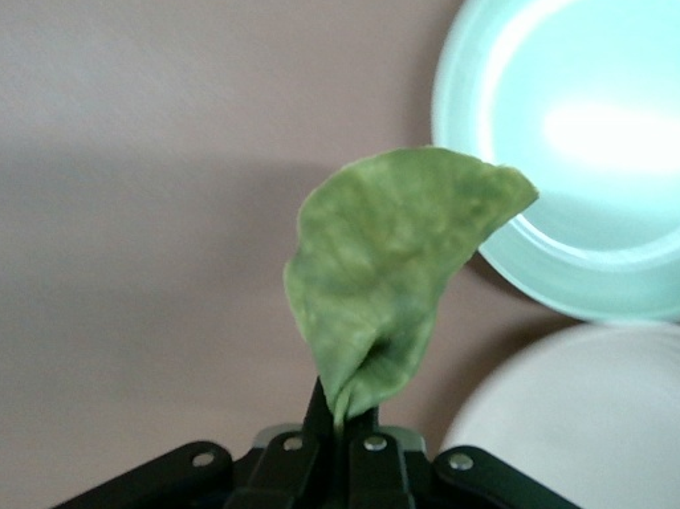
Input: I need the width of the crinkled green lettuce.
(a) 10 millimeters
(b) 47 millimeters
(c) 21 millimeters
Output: (b) 47 millimeters
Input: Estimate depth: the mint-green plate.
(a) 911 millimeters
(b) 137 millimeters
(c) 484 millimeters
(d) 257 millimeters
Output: (d) 257 millimeters
